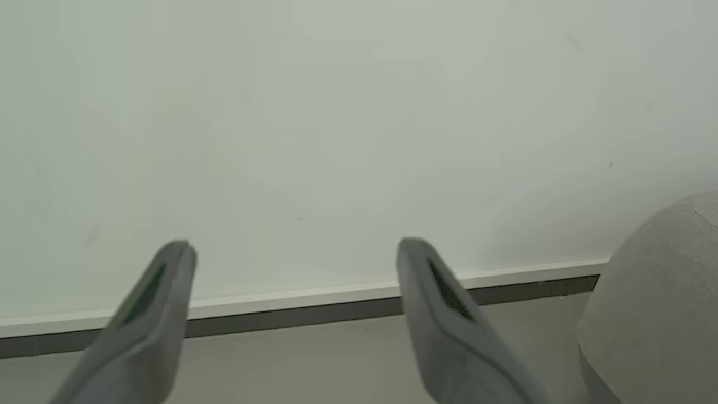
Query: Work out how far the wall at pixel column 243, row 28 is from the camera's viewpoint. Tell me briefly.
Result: The range from the camera to the wall at pixel column 243, row 28 is 55.0 cm.
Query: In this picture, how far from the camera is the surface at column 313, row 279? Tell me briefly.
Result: The surface at column 313, row 279 sits 76.0 cm from the camera.
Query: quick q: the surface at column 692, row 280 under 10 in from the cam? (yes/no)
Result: No.
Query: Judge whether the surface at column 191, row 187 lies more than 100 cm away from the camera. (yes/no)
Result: No.
